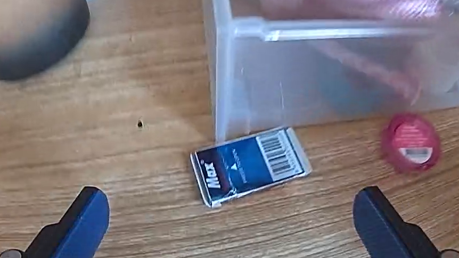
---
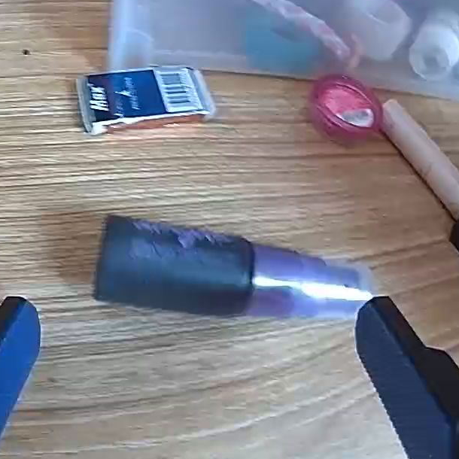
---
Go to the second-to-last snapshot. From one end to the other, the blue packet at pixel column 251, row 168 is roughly 5 cm.
